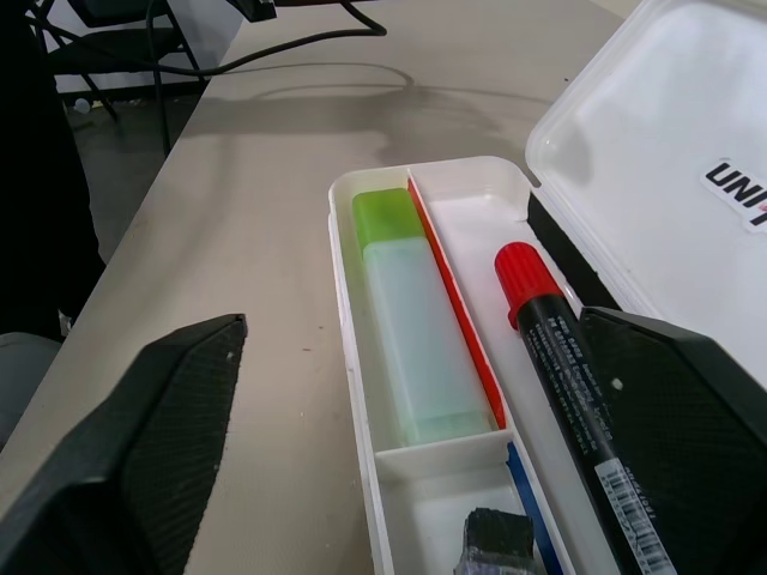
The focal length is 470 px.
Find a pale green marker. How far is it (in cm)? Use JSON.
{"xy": [440, 401], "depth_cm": 14.7}
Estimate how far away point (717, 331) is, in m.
0.13
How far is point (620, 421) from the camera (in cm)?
8.6
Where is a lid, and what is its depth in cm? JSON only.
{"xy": [385, 215], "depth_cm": 20.4}
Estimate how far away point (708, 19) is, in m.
0.17
